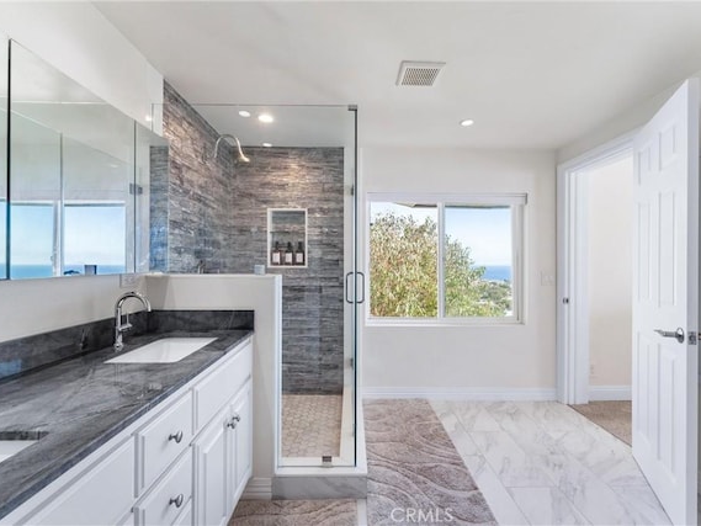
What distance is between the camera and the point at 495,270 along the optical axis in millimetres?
3622

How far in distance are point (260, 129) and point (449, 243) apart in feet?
6.70

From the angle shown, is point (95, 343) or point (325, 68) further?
point (325, 68)

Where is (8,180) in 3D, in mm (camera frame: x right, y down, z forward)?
(-1062, -257, 1146)

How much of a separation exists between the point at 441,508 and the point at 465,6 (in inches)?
96.3

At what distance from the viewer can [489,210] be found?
11.8 ft

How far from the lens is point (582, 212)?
3279 millimetres

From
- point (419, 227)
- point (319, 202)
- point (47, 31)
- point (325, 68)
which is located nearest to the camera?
point (47, 31)

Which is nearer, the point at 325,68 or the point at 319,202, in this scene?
the point at 325,68

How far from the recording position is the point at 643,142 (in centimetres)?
219

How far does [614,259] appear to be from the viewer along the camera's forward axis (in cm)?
346

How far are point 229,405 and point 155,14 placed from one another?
181 centimetres

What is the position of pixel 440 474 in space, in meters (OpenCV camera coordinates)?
(0.56, 1.31, 2.22)

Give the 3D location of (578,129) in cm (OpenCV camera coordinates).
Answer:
(187, -109, 294)

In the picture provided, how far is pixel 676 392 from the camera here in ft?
5.74

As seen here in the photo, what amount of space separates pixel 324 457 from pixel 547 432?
5.88 ft

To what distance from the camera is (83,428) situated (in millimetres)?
845

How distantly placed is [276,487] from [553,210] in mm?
3283

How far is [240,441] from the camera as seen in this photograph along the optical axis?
6.07 ft

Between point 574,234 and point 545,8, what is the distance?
2.29 m

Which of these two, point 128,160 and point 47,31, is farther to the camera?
point 128,160

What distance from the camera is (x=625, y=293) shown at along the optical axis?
3.45 m

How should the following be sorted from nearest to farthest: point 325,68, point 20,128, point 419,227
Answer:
point 20,128, point 325,68, point 419,227
